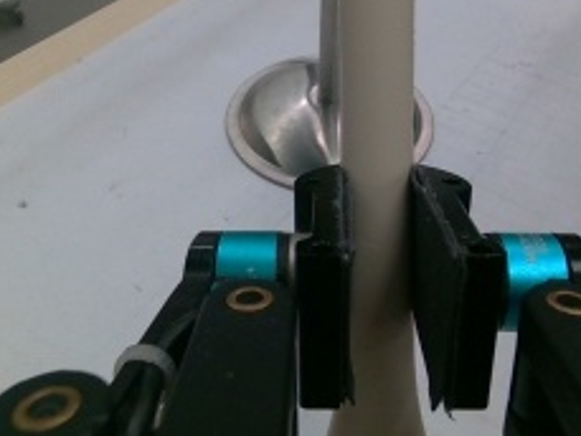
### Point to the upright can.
I don't see an upright can.

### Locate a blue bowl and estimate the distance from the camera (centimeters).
I don't see the blue bowl anywhere in the frame.

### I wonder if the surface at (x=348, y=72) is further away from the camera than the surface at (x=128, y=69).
Nope.

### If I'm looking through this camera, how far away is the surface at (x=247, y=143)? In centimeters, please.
Around 37.6 cm.

